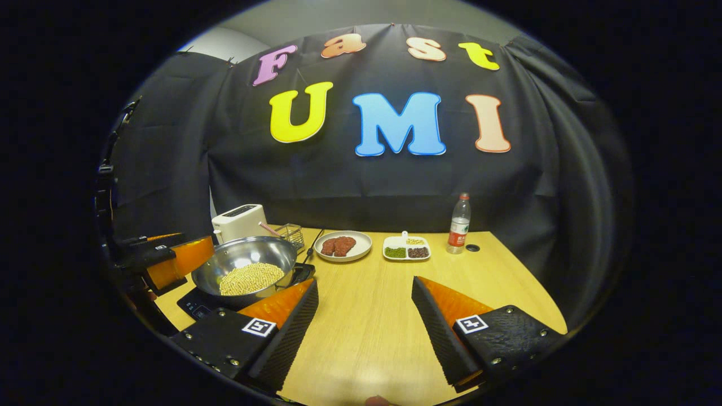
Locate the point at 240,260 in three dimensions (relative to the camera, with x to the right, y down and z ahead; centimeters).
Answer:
(-33.4, 16.4, 39.4)

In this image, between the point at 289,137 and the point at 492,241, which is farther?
the point at 289,137

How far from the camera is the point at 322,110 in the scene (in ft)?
2.19

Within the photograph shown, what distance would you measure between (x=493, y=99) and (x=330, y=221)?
3.254 feet

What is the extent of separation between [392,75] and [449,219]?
0.75 meters

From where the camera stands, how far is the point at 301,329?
0.09 meters

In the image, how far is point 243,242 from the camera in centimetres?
42.8

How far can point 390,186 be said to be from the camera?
0.71 metres

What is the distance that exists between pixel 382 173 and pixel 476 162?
1.297ft

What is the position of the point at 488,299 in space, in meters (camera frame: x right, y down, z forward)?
(0.313, 0.260, 0.315)

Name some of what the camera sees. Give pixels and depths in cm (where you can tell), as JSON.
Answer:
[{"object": "small wire basket", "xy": [290, 234]}, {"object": "bottle", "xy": [459, 224], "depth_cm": 52.4}, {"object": "divided dish", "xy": [406, 248], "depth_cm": 60.4}]

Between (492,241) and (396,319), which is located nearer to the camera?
(396,319)

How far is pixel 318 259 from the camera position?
0.59 meters

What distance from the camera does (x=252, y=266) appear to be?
1.257 ft

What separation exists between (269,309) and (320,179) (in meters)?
0.72

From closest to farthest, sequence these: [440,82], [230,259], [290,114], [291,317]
[291,317] < [230,259] < [440,82] < [290,114]

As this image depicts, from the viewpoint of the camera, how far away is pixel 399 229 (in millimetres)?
760

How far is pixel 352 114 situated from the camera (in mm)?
654
